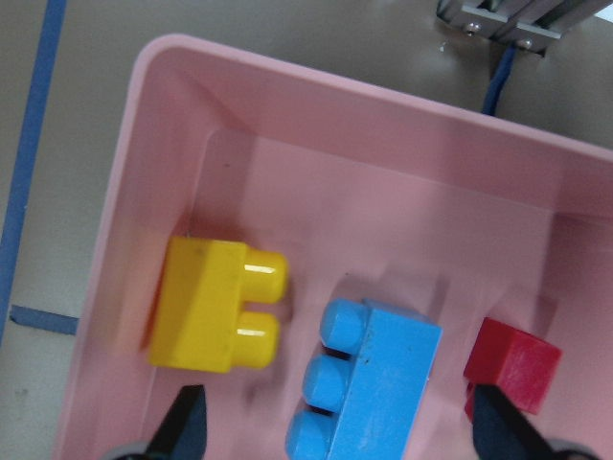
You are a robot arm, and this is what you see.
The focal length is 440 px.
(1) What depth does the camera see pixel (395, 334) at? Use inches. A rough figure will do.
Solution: approximately 9 in
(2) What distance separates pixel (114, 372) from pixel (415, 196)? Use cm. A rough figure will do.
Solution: approximately 18 cm
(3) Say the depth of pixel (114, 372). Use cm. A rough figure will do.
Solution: approximately 19 cm
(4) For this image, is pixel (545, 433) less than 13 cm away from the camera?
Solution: no
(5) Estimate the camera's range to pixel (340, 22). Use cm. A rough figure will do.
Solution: approximately 26 cm
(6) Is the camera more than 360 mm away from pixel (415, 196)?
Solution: no
